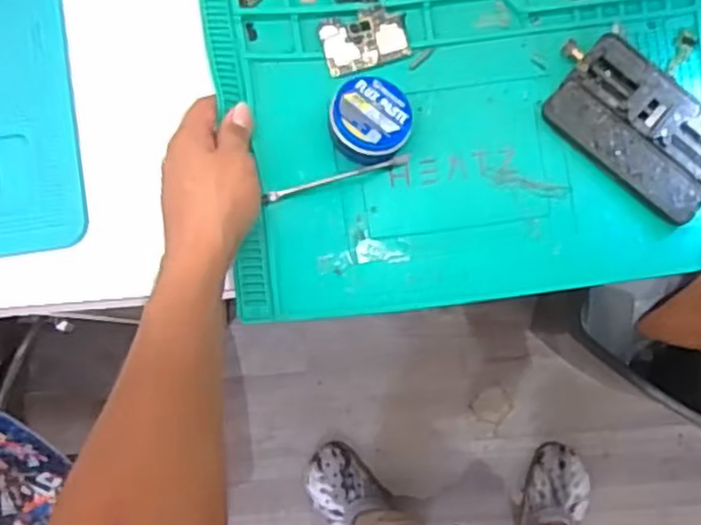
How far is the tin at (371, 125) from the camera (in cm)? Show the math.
Edges: (371, 75), (371, 163)
True span: about 7.0 cm
Span in the image = 163 - 75 = 88 px
Focal length: about 710 px
Distance from the camera = focal length * true span / span in the image = 710 * 7.0 / 88 = 56.5 cm
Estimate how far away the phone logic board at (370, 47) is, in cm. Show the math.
Edges: (322, 52), (406, 29)
True span: about 7.1 cm
Span in the image = sqrt((406 - 322)^2 + (52 - 29)^2) = 87 px
Distance from the camera = focal length * true span / span in the image = 710 * 7.1 / 87 = 57.9 cm
